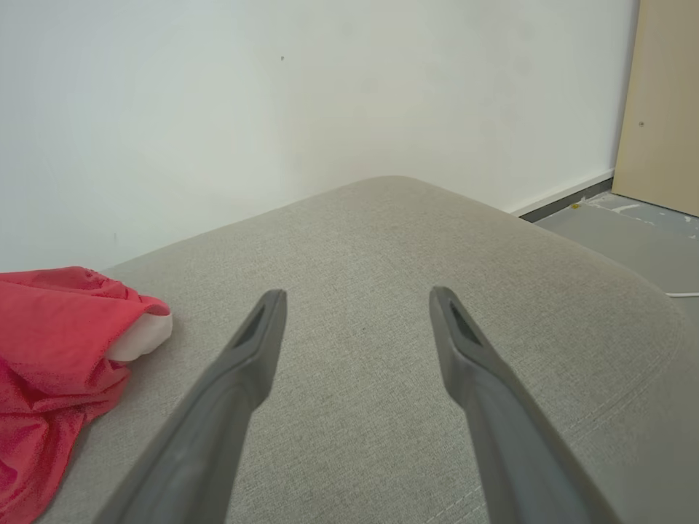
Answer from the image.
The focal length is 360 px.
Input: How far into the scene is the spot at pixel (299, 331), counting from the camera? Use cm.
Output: 28.3 cm.
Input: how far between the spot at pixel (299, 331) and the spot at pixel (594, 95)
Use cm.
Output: 99.9 cm.
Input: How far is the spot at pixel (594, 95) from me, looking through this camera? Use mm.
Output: 873 mm.
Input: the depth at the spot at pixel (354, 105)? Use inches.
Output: 27.6 in.
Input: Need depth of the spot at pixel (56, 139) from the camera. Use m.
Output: 0.573 m.
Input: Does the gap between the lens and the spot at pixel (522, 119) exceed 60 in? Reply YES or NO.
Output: NO.
